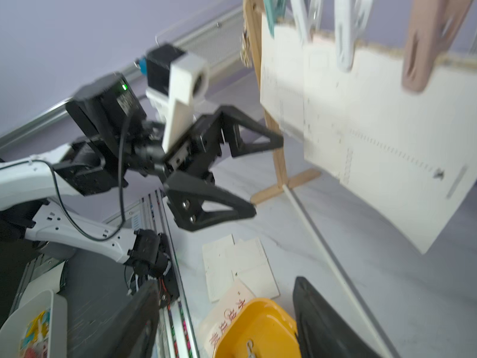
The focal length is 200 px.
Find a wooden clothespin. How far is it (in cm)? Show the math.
Location: (438, 16)
Endpoints: (408, 31), (448, 48)
Span in the image = sqrt((448 - 408)**2 + (48 - 31)**2) = 43 px
True span ~ 2.5 cm
Distance from the camera = focal length * true span / span in the image = 200 * 2.5 / 43 = 11.6 cm
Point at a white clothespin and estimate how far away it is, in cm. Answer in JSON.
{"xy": [354, 21], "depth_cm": 15.6}
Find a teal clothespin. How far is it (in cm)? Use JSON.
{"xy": [273, 14], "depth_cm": 24.0}
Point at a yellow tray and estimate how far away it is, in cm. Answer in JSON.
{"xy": [263, 323], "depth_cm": 41.9}
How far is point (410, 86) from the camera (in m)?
0.139
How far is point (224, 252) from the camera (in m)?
0.548
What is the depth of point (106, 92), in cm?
20.3
